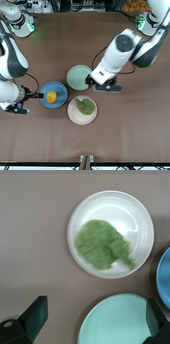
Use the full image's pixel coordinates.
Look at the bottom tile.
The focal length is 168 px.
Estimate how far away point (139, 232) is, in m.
0.413
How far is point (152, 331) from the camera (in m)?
0.129
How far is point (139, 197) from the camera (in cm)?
42.0
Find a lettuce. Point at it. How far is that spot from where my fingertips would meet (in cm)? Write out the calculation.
Where the fingertips would meet: pixel (97, 305), depth ≈ 16.4 cm
Lettuce: pixel (102, 244), depth ≈ 38.8 cm
Ahead = object depth − fingertip depth = 38.8 − 16.4 = 22.4 cm
Right of the fingertips ≈ -0.1 cm
Down from the fingertips ≈ -5.6 cm
Straight-line distance = √(ahead² + right² + down²) = √(22.4² + (-0.1)² + (-5.6)²) = 23.1 cm
